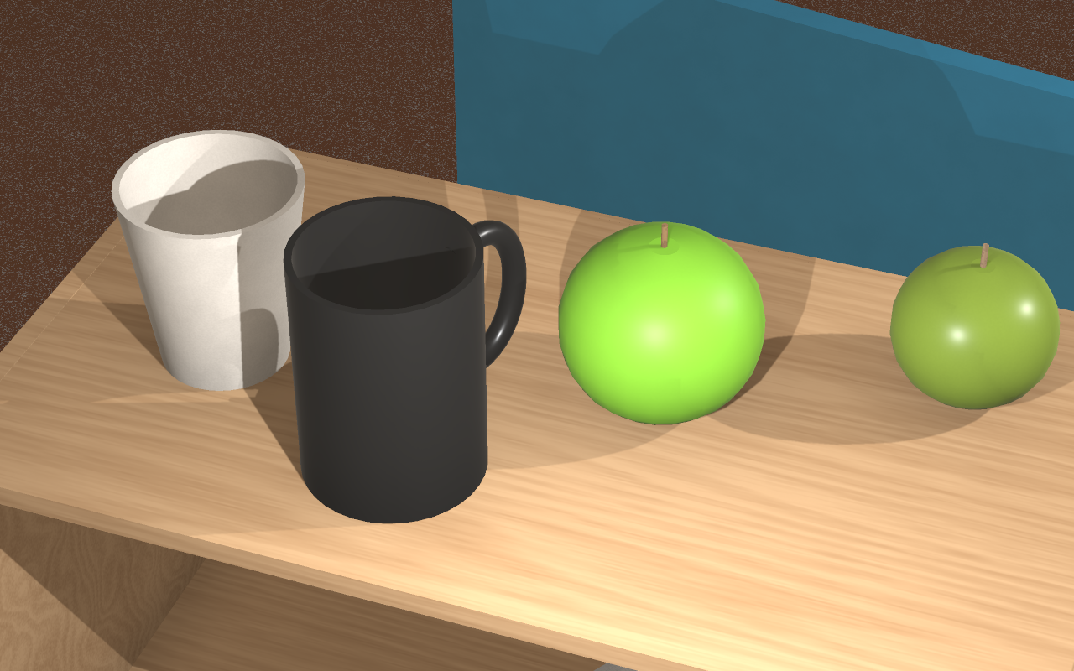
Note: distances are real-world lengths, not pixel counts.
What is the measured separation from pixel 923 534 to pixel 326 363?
23.8cm

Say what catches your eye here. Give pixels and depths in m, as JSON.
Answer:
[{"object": "mug", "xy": [395, 366], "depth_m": 0.878}]

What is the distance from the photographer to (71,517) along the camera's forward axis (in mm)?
938

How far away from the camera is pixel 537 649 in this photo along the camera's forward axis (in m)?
1.19

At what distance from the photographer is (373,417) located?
892 millimetres

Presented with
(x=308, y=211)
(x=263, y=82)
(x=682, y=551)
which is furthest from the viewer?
(x=263, y=82)

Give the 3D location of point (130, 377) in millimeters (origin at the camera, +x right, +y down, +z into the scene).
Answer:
(-169, 18, 996)

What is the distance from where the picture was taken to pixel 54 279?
3181mm

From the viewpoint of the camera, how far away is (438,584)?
89.9cm

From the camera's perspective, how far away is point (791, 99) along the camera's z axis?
1.67m

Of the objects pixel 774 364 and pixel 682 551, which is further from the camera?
pixel 774 364

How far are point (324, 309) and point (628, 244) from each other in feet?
0.45

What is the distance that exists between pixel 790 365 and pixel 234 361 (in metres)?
0.23

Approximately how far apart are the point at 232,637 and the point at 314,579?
30.4cm

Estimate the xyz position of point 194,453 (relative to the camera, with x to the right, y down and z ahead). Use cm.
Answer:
(-13.7, 4.7, 95.8)

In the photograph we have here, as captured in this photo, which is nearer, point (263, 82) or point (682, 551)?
point (682, 551)

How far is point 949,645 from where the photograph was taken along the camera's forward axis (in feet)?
2.87

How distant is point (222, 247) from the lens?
36.69 inches
